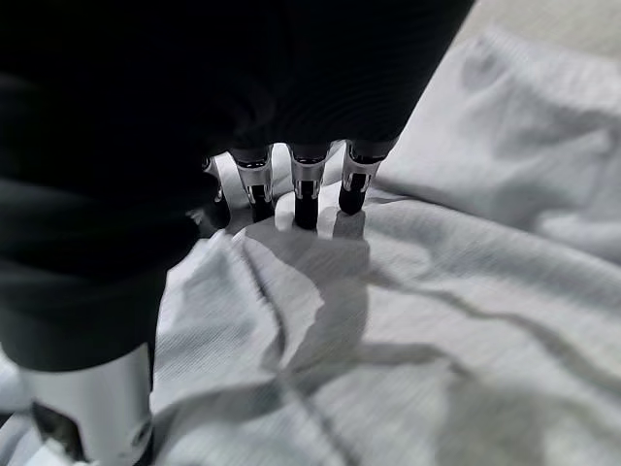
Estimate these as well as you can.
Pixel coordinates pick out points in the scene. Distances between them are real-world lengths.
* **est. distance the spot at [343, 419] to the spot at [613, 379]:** 9 cm
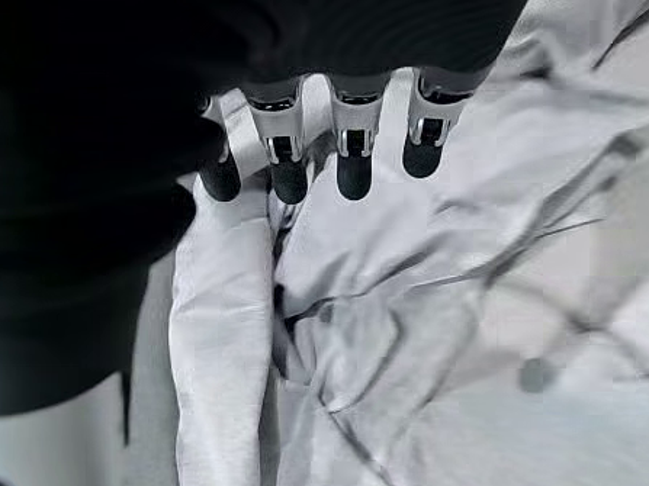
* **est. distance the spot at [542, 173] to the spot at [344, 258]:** 14 cm
